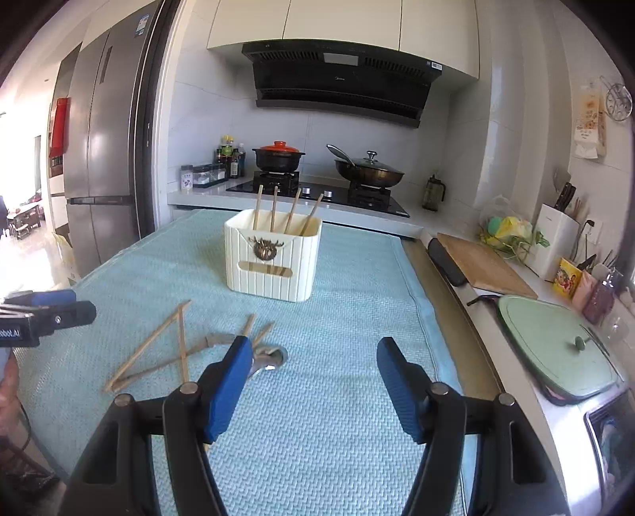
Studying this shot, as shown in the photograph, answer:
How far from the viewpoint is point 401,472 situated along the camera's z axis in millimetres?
181

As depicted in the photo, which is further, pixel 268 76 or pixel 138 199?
pixel 268 76

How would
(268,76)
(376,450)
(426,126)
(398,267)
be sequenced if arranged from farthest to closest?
(426,126)
(268,76)
(398,267)
(376,450)

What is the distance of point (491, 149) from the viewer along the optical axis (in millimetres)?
675

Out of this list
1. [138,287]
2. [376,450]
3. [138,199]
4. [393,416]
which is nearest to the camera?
[376,450]

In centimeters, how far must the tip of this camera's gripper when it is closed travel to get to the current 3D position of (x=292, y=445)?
16.3

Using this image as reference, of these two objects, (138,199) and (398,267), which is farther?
(138,199)

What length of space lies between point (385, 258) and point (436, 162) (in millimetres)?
919

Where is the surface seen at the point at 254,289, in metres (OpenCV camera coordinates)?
(-0.106, 0.027, 0.428)

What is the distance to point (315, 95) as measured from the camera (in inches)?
39.41

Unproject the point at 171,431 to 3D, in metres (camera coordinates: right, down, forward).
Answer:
(-0.042, 0.046, 0.051)

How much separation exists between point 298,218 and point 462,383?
422 mm

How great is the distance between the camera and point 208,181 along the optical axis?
1.008 m

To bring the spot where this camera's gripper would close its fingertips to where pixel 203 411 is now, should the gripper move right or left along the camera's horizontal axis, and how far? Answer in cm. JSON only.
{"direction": "left", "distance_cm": 3.7}

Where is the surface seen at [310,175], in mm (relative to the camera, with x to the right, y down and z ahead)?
(-17, -563, 1312)

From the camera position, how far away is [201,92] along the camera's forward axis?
0.834 m

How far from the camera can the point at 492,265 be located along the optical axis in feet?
1.679

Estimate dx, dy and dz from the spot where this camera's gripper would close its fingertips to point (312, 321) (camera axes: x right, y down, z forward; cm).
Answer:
(-0.3, 3.9, 26.1)

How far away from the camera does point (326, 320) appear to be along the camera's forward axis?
39.8cm

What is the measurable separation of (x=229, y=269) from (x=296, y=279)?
0.398ft

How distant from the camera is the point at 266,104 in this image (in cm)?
107.1

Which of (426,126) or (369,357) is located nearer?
(369,357)

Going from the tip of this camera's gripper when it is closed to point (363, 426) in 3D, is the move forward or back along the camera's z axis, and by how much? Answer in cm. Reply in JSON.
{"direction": "forward", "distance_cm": 10.6}

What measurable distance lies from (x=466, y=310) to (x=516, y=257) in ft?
1.693

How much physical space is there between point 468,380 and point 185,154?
124.6 centimetres

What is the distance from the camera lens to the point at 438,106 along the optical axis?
0.999 m

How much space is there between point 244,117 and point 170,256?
109.7cm
